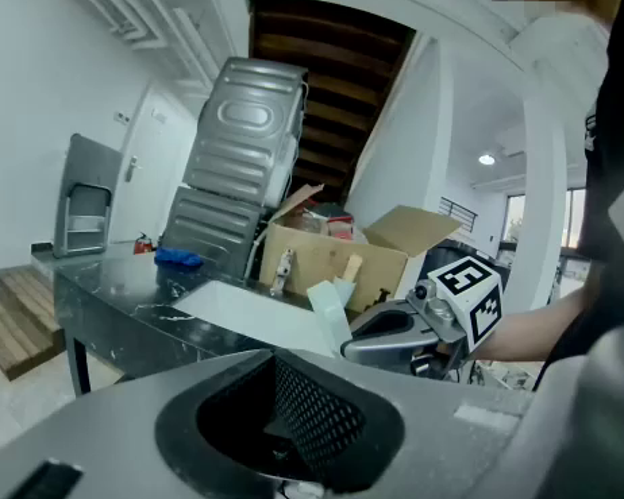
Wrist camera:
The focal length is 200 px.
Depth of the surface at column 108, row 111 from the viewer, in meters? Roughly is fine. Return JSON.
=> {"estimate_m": 1.18}
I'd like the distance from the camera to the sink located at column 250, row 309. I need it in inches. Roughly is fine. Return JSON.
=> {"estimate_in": 20}
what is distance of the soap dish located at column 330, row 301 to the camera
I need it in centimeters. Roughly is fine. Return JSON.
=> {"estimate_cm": 24}
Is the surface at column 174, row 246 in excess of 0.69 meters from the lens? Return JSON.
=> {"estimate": true}
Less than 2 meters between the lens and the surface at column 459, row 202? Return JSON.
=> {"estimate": false}
